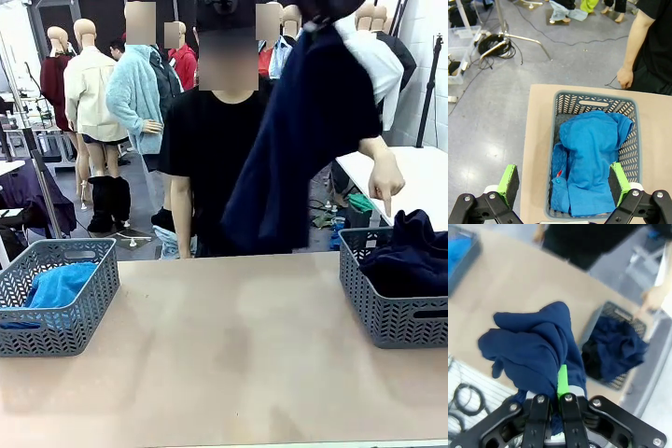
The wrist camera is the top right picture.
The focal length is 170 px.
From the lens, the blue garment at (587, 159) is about 0.394 meters away.
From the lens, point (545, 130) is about 0.504 meters away.
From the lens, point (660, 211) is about 0.071 meters away.
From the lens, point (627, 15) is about 2.171 meters away.
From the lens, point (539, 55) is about 1.680 meters away.
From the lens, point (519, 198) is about 1.128 meters away.
